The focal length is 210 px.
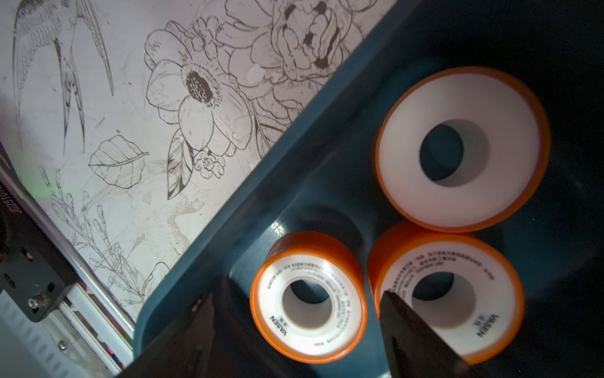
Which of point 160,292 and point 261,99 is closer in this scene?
point 160,292

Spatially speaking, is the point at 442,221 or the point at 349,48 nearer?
the point at 442,221

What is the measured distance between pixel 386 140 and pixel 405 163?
1.4 centimetres

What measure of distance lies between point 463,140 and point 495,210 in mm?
38

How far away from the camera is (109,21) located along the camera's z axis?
15.3 centimetres

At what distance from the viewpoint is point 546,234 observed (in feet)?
0.387

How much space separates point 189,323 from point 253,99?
0.120m

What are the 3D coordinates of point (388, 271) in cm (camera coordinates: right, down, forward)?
(4.9, 4.2, 11.3)

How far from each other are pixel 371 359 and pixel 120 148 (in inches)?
9.45

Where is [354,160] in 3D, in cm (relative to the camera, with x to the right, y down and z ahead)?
(3.6, -1.5, 13.1)

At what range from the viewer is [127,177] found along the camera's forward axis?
17.0 cm

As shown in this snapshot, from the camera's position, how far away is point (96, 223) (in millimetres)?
183

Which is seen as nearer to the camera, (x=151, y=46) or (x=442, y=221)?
(x=442, y=221)

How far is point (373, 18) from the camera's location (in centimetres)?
12.3

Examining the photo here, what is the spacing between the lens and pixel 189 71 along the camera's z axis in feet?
0.486

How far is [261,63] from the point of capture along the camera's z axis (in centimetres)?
13.8

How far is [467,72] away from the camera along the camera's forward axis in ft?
0.312
